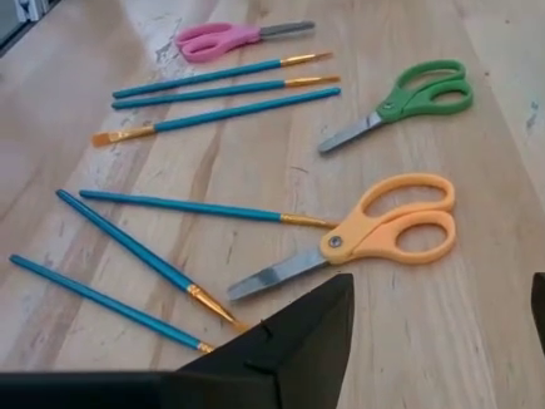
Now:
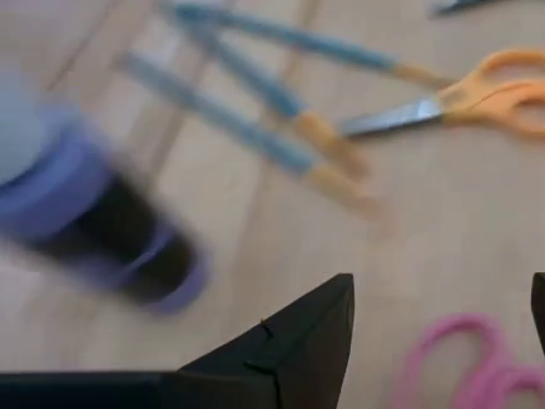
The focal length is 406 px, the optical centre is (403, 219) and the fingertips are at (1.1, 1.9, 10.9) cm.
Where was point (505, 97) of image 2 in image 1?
[386, 230]
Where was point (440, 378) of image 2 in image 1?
out of view
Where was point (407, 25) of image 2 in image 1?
[295, 174]
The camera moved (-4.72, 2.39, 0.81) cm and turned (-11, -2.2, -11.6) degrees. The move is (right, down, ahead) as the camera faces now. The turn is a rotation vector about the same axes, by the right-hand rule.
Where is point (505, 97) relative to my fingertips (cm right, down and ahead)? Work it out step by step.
In image 1: (386, 230)
Lens distortion: small
Without the rotation = (386, 230) rotated by (11, 2.2, 11.6) degrees = (407, 150)
Shift in x = 407 − 505 = -98 px
Pixels from centre = 407 − 403 = 4 px
Depth = (focal length × move right − pixels from centre × move ahead) / shift = (406 × (-4.72) − 4 × 0.81) / (-98) = (-1916.32 − 3.24) / (-98) = -1919.56 / (-98) = 19.6 cm
Right of the camera = (x − centre x) × depth / focal length = (505 − 403) × 19.6 / 406 = 4.9 cm
Down from the camera = (y − centre y) × depth / focal length = (97 − 219) × 19.6 / 406 = -5.9 cm
Offset = (right, down, depth) − fingertips = (4.9, -5.9, 19.6) − (1.1, 1.9, 10.9) = (3.8, -7.8, 8.7) cm
If I closed now, would that point be between the fingertips? no
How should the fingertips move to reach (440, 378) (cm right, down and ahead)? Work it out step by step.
In image 1: out of view, so can't triangulate
Estimated depth ≈ 13.7 cm
Right of the camera = (x − centre x) × depth / focal length = (440 − 403) × 13.7 / 406 = 1.2 cm
Down from the camera = (y − centre y) × depth / focal length = (378 − 219) × 13.7 / 406 = 5.4 cm
Offset = (right, down, depth) − fingertips = (1.2, 5.4, 13.7) − (1.1, 1.9, 10.9) = (0.1, 3.5, 2.8) cm
If I closed now, would that point be between the fingertips? no
